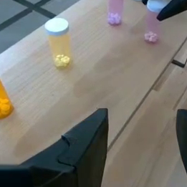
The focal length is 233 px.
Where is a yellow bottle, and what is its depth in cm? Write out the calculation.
Location: (58, 43)
Endpoints: (54, 18), (67, 65)
Apparent size = √((67 - 54)² + (65 - 18)²) = 49 px
Actual size ≈ 6.2 cm
Depth = focal length × actual size / apparent size = 233 × 6.2 / 49 = 29.5 cm
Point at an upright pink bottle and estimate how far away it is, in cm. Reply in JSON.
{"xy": [152, 20], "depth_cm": 35.3}
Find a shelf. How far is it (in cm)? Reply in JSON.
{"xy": [103, 64], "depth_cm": 30.8}
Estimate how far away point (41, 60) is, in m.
0.308
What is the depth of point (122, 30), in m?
0.355
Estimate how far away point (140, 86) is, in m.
0.286
